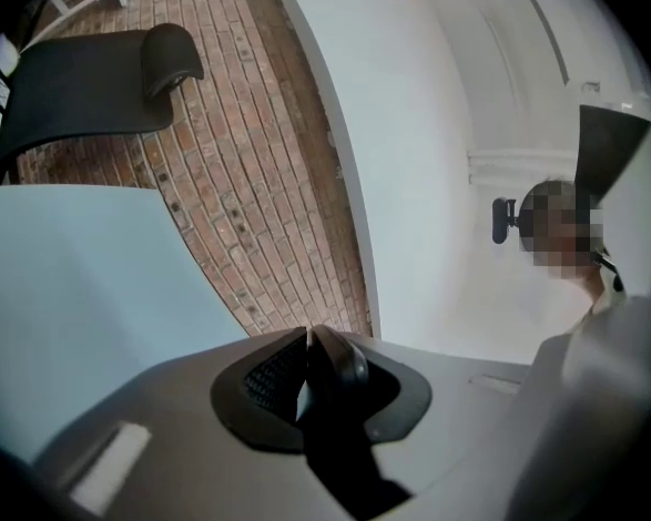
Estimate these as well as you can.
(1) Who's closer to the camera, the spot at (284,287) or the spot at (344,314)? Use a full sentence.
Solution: Comparing the spot at (284,287) and the spot at (344,314), the smaller distance from the camera belongs to the spot at (284,287).
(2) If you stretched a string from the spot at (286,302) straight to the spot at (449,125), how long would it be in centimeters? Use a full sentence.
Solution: A straight line from the spot at (286,302) to the spot at (449,125) would be 146.3 cm long.
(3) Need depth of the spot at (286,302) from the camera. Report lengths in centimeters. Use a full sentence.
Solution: The camera's distance to the spot at (286,302) comes out to 77.7 cm.
